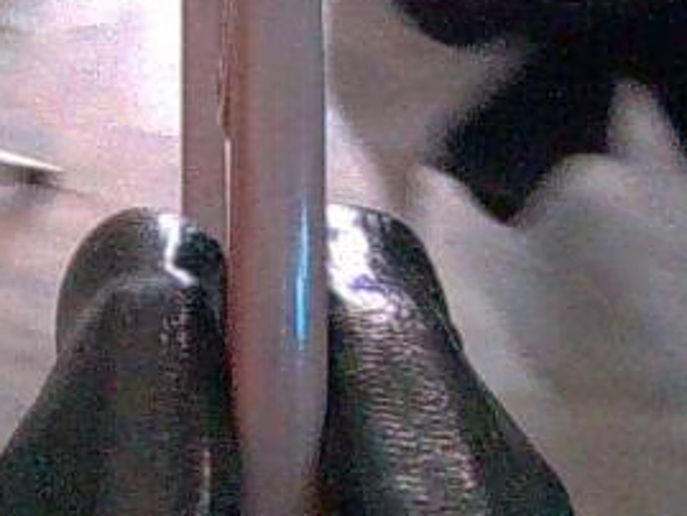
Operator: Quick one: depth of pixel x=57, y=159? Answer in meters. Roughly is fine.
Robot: 1.14
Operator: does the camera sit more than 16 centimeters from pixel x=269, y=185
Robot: nope
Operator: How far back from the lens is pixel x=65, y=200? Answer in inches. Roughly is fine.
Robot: 43
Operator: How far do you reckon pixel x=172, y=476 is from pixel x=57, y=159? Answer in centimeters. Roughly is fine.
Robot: 113
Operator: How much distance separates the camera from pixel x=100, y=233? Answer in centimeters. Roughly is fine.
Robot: 9
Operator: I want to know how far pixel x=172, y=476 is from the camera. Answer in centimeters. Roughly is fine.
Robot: 6
